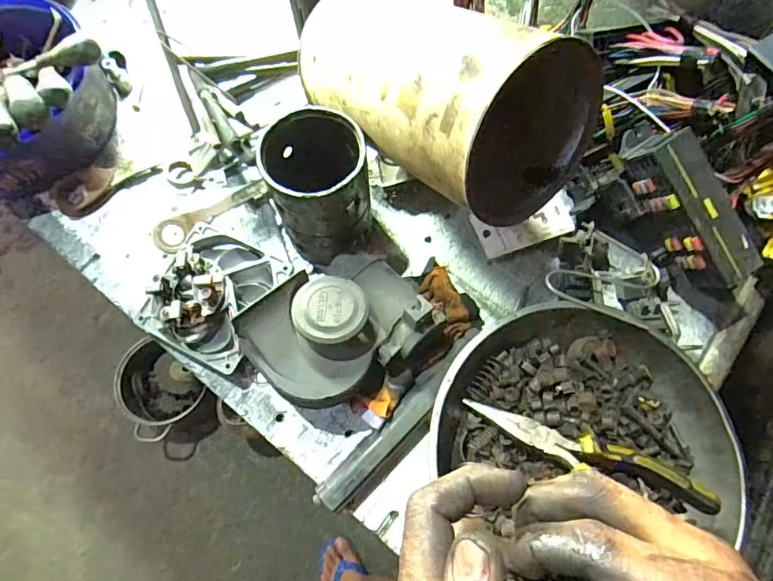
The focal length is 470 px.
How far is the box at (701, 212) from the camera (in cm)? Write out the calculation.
Opposite edges: (647, 138), (760, 266)
Physical span ≈ 14.9 cm
Span in the image = √((760 − 647)² + (266 − 138)²) = 171 px
Depth = focal length × physical span / span in the image = 470 × 14.9 / 171 = 41.0 cm
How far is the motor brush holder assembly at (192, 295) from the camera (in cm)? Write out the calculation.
Opposite edges: (160, 277), (220, 329)
Physical span ≈ 7.5 cm
Span in the image = √((220 − 160)² + (329 − 277)²) = 79 px
Depth = focal length × physical span / span in the image = 470 × 7.5 / 79 = 44.6 cm
